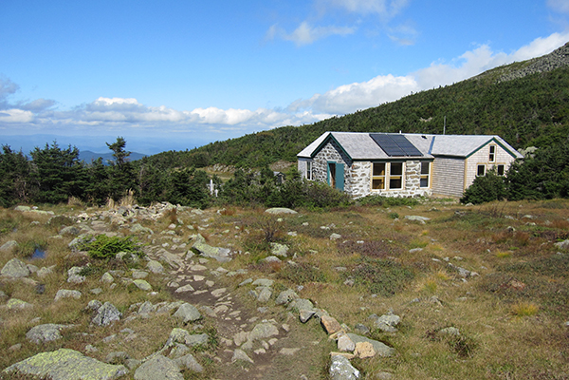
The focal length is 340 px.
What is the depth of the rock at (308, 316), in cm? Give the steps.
Edges: (298, 313), (315, 313)
Real size ≈ 25.7 cm
Size in the image = 315 - 298 = 17 px
Depth = focal length · real size / size in the image = 340 · 25.7 / 17 = 514.0 cm
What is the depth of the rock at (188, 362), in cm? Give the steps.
Edges: (174, 359), (203, 370)
Real size ≈ 37.2 cm
Size in the image = √((203 - 174)² + (370 - 359)²) = 31 px
Depth = focal length · real size / size in the image = 340 · 37.2 / 31 = 408.0 cm
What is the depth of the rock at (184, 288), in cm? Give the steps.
Edges: (175, 291), (194, 289)
Real size ≈ 39.2 cm
Size in the image = √((194 - 175)² + (291 - 289)²) = 19 px
Depth = focal length · real size / size in the image = 340 · 39.2 / 19 = 701.5 cm
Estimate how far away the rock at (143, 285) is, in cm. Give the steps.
Edges: (132, 281), (152, 288)
Real size ≈ 41.1 cm
Size in the image = √((152 - 132)² + (288 - 281)²) = 21 px
Depth = focal length · real size / size in the image = 340 · 41.1 / 21 = 665.4 cm
